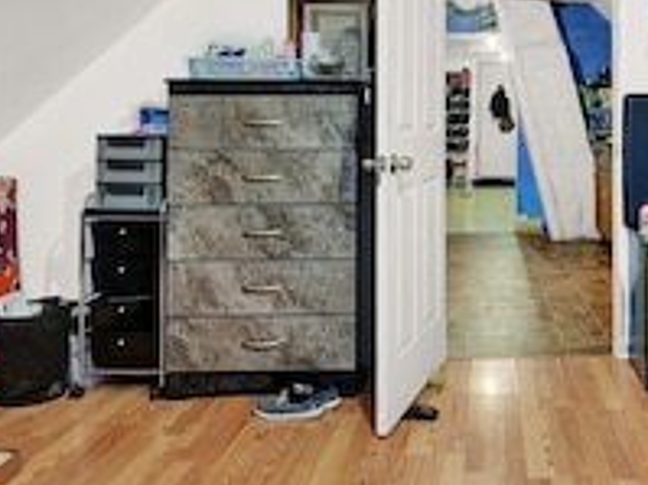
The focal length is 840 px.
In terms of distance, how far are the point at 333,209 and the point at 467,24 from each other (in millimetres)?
6521

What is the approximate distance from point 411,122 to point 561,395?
123cm

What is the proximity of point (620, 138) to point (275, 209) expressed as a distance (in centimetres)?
157

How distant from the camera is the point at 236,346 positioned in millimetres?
3480

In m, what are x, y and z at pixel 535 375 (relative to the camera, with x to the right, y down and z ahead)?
(0.91, 0.56, 3.52)

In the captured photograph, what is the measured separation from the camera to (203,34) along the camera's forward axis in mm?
3920

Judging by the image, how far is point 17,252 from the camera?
405cm

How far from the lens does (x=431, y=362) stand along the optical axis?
3396 mm

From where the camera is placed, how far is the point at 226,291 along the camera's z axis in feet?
11.4

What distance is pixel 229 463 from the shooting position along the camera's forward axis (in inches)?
113

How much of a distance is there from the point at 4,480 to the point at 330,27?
2126 millimetres

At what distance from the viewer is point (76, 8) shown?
3519 mm

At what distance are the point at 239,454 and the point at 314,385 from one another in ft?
1.90

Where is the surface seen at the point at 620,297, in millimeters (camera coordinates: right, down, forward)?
(1367, 259, 3693)

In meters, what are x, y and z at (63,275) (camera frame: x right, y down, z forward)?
(-1.08, 0.12, 4.12)

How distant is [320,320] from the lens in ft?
11.3

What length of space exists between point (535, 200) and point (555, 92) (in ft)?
4.93

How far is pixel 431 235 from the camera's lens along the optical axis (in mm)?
3413
